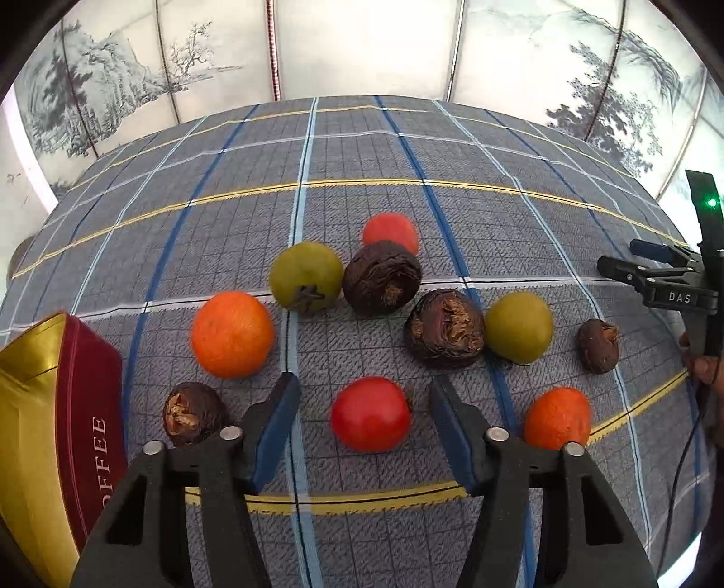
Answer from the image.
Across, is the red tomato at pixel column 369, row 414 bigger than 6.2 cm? Nope
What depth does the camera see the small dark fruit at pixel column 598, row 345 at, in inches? 4.7 in
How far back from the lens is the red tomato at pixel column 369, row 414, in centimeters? 9.3 cm
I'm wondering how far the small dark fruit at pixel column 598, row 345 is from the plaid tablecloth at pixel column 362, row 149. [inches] 10.3 in
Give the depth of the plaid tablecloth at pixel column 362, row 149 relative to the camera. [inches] 9.8 in
